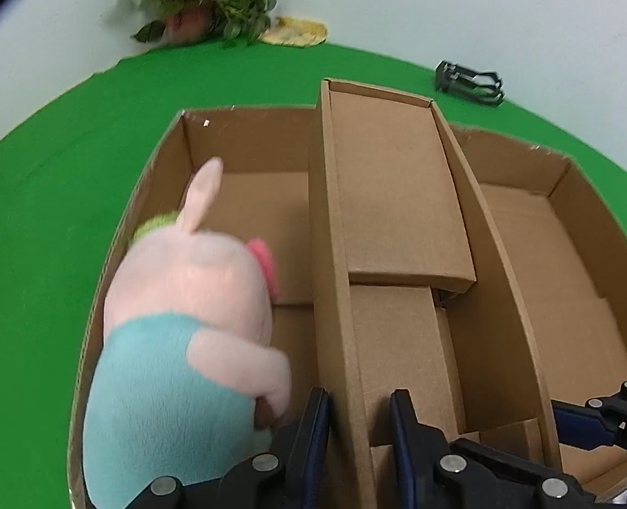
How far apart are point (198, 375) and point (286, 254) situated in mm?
166

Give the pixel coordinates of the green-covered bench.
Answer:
[38,164]

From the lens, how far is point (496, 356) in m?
0.132

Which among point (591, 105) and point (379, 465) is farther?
point (591, 105)

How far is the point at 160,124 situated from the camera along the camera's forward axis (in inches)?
17.09

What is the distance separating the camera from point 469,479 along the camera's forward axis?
58 mm

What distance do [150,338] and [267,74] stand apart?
61.1cm

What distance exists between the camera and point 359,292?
0.153m

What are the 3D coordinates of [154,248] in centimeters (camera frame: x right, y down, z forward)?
(-7.9, -0.5, 15.4)

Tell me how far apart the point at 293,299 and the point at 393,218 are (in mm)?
105

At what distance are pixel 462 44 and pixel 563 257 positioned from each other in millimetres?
673

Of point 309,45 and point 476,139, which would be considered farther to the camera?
point 309,45

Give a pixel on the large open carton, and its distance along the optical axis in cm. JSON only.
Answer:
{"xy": [565, 280], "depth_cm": 27.6}

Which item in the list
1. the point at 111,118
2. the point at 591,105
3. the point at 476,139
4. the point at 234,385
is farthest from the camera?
the point at 591,105

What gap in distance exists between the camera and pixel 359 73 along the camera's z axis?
639mm

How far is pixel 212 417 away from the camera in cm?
10.5

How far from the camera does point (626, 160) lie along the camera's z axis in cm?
59.0

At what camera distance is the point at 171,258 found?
0.147 metres

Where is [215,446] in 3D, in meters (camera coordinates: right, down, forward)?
(-0.036, 0.065, 0.100)
